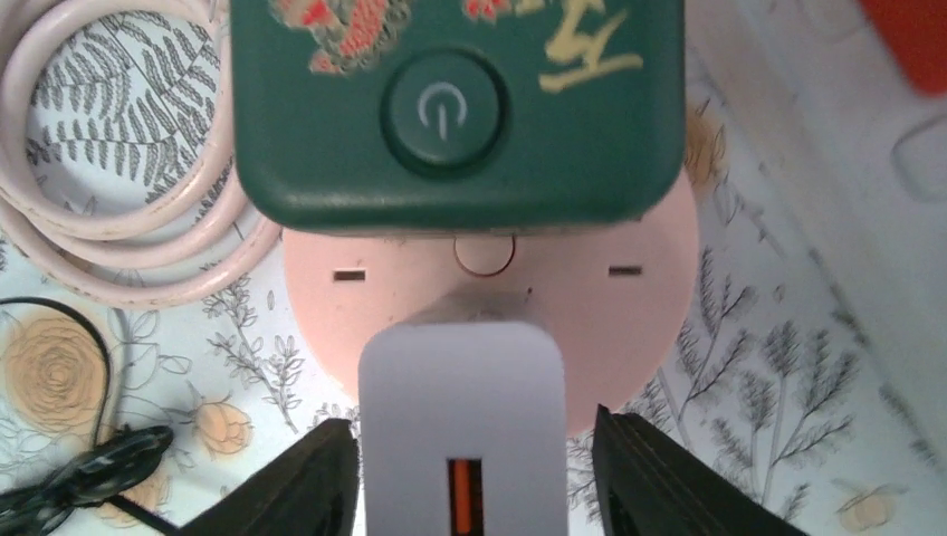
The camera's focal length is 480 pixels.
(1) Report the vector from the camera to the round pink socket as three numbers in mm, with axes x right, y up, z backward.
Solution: [30, -2, -113]
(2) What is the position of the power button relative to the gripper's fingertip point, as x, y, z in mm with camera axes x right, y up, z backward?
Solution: [-6, 52, 41]
